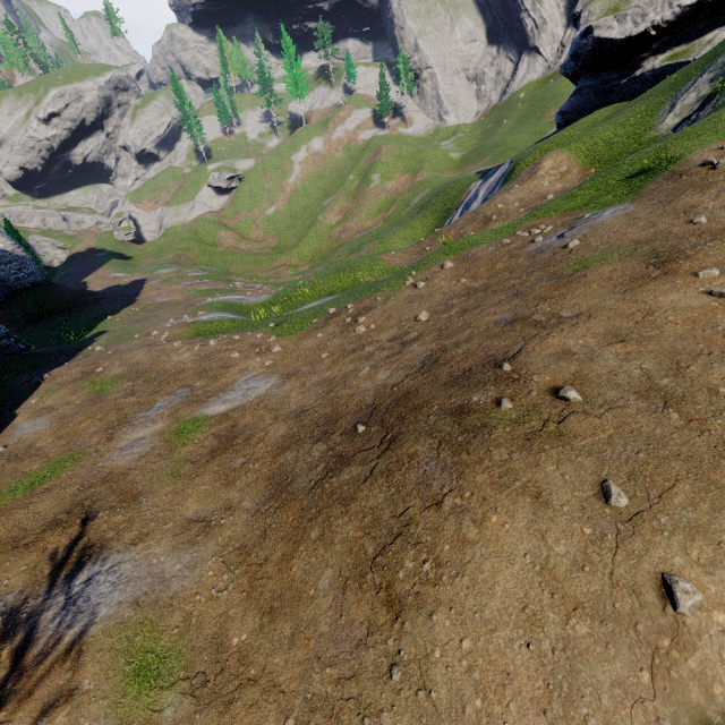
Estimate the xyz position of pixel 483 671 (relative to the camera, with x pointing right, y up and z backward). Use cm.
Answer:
(106, -272, -319)

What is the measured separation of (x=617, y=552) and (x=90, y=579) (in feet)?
23.4

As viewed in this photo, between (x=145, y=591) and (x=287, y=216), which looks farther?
(x=287, y=216)

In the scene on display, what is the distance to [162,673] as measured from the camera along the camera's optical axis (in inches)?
172

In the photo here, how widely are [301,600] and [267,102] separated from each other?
9852 centimetres

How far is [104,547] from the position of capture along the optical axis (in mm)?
6102

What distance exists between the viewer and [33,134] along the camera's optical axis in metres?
69.4

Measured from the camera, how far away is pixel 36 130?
228 ft

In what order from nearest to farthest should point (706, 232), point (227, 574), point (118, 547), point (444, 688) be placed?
point (444, 688) < point (227, 574) < point (118, 547) < point (706, 232)

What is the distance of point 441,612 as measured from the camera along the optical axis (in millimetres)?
3523

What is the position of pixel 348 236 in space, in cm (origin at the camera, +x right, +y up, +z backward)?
(-212, 1894, -5434)

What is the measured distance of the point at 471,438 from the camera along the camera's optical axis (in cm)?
442

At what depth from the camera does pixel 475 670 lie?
10.6ft

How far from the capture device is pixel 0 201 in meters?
75.1

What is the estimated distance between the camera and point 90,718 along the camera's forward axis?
13.7ft

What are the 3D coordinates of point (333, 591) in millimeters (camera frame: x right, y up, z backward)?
(-341, -2712, -4285)

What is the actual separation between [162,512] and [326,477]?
331 centimetres

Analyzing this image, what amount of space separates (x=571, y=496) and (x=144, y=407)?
33.8 ft

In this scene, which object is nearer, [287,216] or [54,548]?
[54,548]

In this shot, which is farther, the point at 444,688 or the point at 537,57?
the point at 537,57

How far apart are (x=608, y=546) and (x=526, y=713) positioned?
1507 millimetres

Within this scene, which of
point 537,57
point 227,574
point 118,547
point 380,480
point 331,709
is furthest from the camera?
point 537,57

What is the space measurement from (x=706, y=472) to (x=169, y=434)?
30.9 ft
